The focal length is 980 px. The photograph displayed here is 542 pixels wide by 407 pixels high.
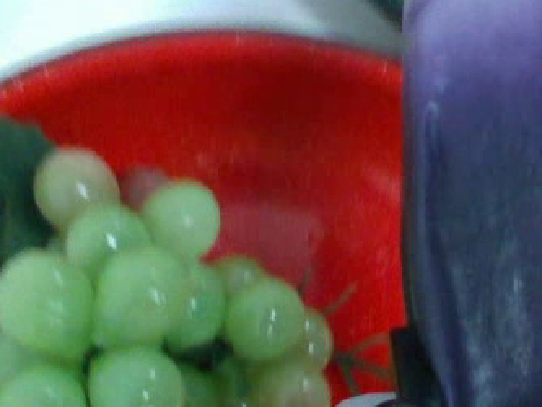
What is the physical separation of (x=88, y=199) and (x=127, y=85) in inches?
1.91

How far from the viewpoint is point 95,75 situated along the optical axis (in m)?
0.267

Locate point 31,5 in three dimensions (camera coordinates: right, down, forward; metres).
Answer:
(-0.070, -0.058, 0.303)

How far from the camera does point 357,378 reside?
27.3 centimetres

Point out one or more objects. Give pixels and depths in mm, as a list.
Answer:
- red plate (290,139): 286 mm
- purple eggplant (487,251): 169 mm

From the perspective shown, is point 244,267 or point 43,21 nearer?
point 244,267

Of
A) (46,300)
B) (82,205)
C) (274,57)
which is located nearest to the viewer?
(46,300)

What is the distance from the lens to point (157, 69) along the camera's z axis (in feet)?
0.890

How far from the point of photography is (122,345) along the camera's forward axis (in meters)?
0.209

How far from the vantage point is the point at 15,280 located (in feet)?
0.669

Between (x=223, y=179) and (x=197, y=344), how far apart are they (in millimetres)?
63

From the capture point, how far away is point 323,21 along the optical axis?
0.305m

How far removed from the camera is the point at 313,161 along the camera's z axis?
0.287 meters

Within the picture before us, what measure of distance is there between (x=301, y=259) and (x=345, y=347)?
28mm

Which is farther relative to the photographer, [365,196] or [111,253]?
[365,196]

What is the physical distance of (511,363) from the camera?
163 mm

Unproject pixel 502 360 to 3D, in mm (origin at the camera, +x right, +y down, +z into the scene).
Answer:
(39, 27, 163)

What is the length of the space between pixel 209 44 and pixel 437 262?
0.121 meters
